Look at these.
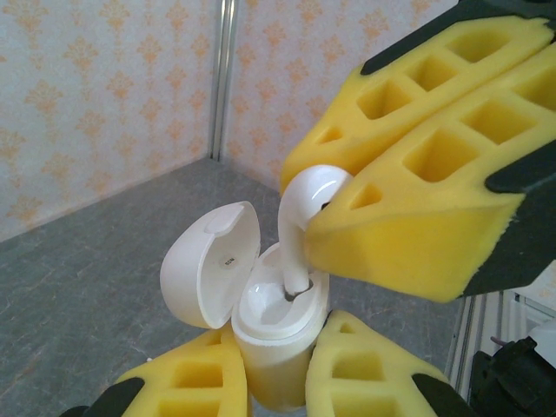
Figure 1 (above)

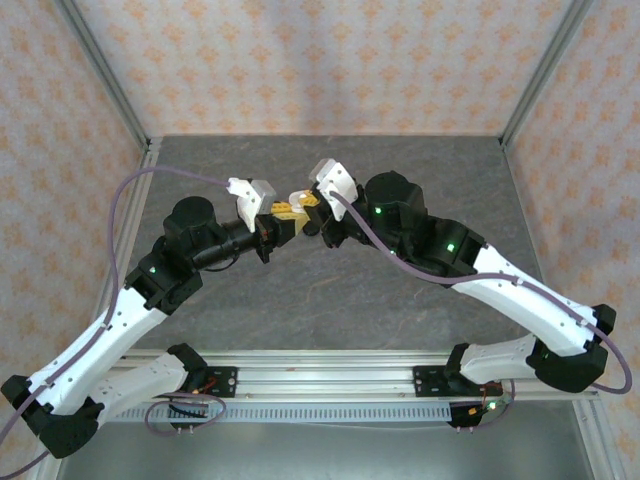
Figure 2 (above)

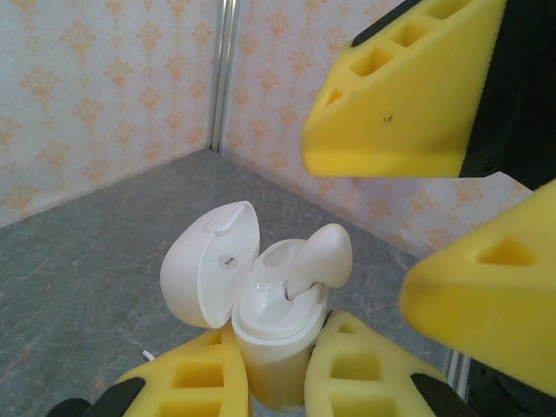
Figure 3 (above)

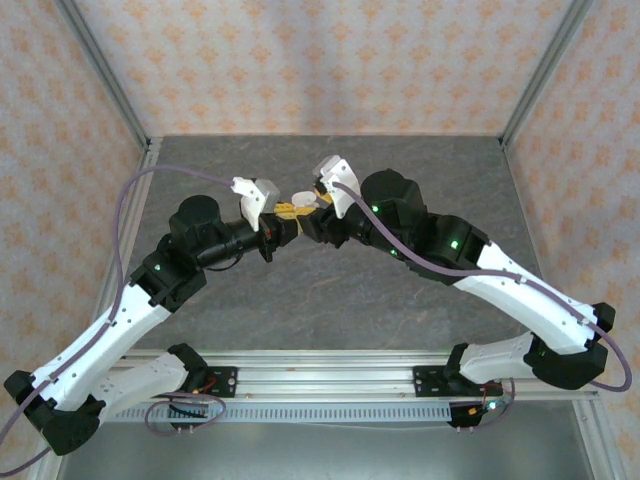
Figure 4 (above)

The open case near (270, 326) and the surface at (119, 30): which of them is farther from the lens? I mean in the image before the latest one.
surface at (119, 30)
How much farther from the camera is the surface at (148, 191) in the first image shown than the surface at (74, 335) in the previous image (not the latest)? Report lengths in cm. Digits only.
32.4
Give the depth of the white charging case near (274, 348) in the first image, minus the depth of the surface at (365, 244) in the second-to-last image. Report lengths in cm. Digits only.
-65.7
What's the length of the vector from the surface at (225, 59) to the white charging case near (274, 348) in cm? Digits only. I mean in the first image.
86.4
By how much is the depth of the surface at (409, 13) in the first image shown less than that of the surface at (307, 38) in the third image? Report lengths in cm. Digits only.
11.3
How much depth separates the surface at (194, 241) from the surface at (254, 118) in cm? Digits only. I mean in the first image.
79.9
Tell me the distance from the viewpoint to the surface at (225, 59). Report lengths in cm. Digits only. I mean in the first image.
83.0
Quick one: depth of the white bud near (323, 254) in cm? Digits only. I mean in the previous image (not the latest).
8.1
